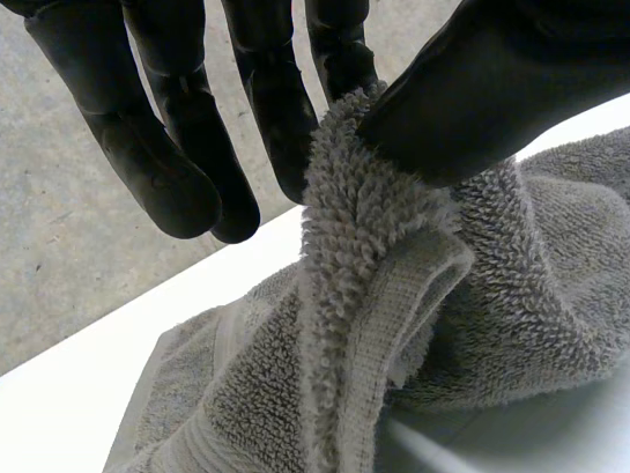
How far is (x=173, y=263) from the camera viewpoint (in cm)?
66.5

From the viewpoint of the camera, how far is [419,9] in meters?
0.836

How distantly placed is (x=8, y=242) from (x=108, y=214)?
0.120 metres

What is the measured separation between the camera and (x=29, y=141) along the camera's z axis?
22.44 inches

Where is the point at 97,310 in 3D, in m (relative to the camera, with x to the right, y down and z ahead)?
(-0.298, 0.102, 0.621)

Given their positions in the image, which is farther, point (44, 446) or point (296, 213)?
point (296, 213)

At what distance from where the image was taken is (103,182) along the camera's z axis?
0.613 m

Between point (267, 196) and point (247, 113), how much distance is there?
0.129 metres

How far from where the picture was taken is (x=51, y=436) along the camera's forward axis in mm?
347

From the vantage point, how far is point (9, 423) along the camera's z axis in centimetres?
40.9

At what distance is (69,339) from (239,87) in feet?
1.403

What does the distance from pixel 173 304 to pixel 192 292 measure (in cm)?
2.7

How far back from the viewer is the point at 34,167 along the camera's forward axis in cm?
57.4

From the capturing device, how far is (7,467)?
13.10 inches

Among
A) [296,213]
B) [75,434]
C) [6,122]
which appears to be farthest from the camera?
[296,213]

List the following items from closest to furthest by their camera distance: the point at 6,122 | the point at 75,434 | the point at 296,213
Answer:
the point at 75,434 < the point at 6,122 < the point at 296,213

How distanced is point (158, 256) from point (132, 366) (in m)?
0.269

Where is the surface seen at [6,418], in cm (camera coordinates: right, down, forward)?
(-29.3, 17.2, 42.6)

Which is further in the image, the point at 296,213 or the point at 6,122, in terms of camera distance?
the point at 296,213

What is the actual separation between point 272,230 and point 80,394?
33.3 centimetres

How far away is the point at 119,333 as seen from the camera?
51.3cm

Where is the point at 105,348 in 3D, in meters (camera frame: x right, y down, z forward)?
(-0.226, 0.121, 0.487)
